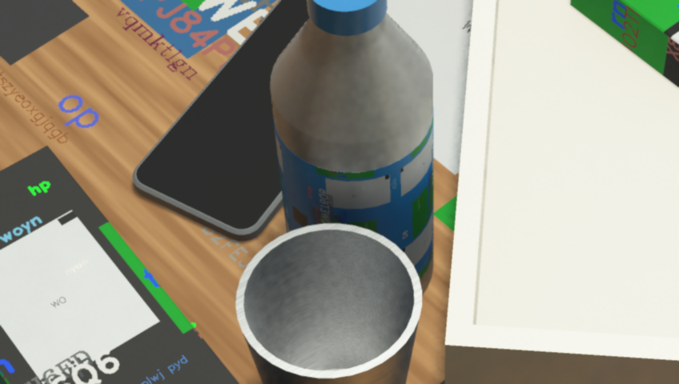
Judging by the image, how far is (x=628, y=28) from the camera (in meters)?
0.837

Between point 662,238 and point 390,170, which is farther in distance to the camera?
point 662,238

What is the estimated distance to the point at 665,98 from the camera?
827 mm

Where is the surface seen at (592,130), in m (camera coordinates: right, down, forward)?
(0.119, -0.029, 0.817)

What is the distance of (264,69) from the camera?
0.843m

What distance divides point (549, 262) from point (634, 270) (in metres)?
0.038

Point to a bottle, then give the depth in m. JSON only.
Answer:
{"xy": [357, 127], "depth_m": 0.658}

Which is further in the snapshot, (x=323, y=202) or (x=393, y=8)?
(x=393, y=8)

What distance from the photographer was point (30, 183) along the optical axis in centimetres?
72.7

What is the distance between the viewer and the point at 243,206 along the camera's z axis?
2.597 ft

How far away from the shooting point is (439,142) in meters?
0.820

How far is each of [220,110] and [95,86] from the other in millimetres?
69

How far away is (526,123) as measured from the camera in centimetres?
82.1

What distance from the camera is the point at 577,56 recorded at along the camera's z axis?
84.6 centimetres

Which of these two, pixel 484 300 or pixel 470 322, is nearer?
pixel 470 322

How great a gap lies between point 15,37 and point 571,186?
0.958 feet

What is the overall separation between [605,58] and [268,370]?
0.281 meters

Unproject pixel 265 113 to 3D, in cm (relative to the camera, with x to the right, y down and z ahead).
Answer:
(-3.5, -3.8, 82.5)
